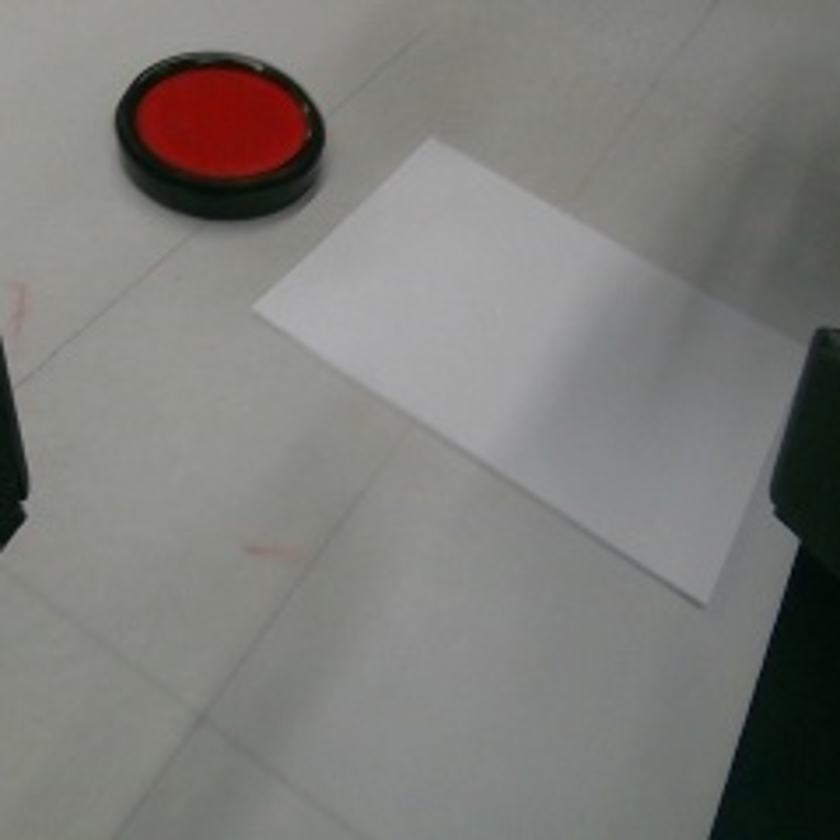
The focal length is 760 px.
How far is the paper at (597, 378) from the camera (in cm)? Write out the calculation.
True size: about 14.8 cm
Edges: (349, 220), (756, 479)
Size in pixels = sqrt((756 - 349)^2 + (479 - 220)^2) = 482 px
Depth = focal length * true size / size in pixels = 760 * 14.8 / 482 = 23.3 cm
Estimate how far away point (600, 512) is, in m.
0.207
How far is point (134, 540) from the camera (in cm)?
18.5
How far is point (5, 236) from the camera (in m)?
0.229
